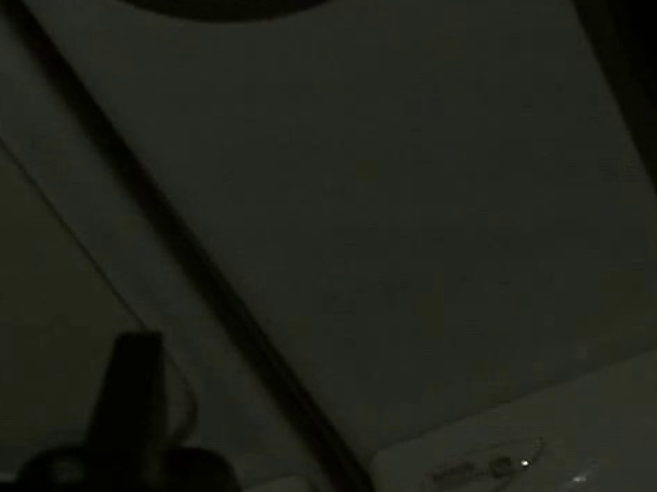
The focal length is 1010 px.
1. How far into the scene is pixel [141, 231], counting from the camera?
44.1 cm.
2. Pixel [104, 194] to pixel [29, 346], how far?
9.4 cm.
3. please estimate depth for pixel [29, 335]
46.8 cm.
